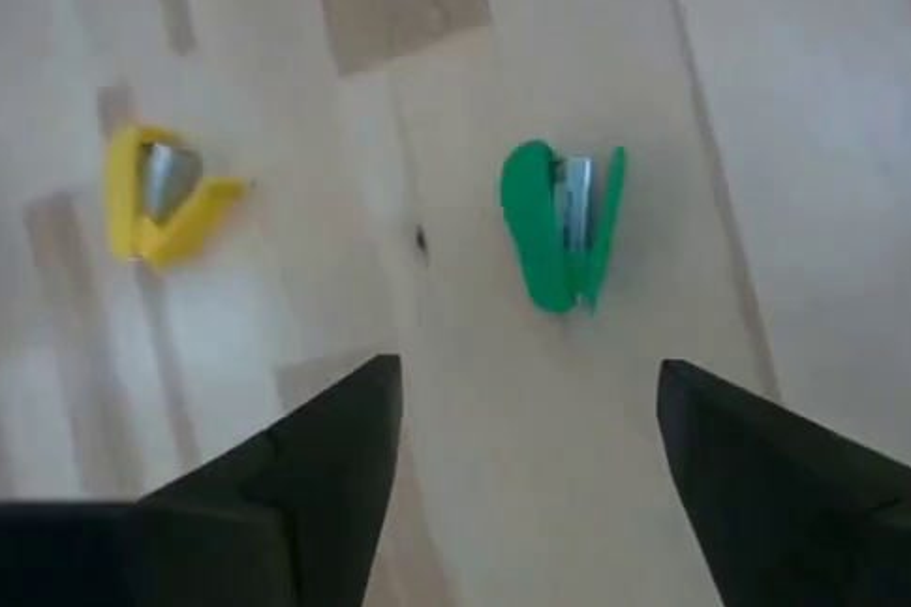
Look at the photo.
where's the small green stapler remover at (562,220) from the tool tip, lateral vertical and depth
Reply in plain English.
Head 0.9 cm to the right, 1.9 cm up and 3.7 cm forward.

